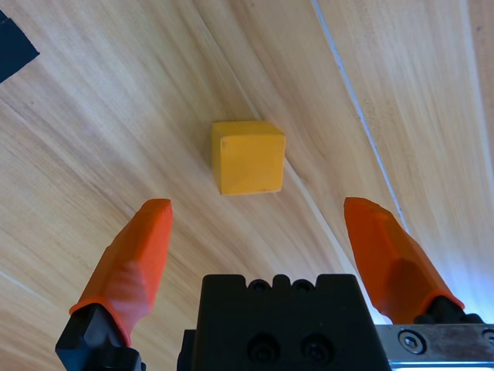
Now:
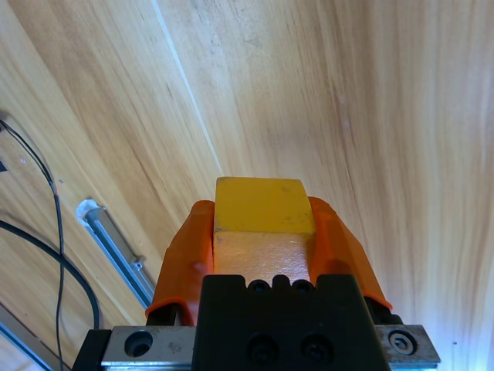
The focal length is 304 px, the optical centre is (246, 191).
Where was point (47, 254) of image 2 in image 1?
out of view
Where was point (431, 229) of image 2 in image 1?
[269, 260]
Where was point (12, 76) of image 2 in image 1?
out of view
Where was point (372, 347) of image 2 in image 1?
on the gripper
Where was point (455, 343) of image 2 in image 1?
hidden
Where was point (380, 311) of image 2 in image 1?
on the gripper
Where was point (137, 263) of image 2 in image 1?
out of view
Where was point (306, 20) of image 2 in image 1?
[27, 142]
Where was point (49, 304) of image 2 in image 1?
out of view
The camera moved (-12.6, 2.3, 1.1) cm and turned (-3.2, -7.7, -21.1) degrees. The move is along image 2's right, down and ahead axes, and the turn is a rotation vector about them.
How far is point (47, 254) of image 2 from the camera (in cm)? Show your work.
Match in image 1: out of view, so can't triangulate
Depth by eye ≈ 30.1 cm
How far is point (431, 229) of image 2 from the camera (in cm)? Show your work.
Match in image 1: (269, 260)
Lens distortion: small
With the camera's turn undone = (269, 260) rotated by (3.2, 7.7, 21.1) degrees = (286, 255)
Disparity in x = 286 - 431 = -145 px
Pixels from centre = 286 - 246 = 40 px
Depth = (focal length * move right - pixels from centre * move ahead) / disparity = (304 * (-12.6) - 40 * 1.1) / (-145) = (-3830.4 - 44) / (-145) = -3874.4 / (-145) = 26.7 cm
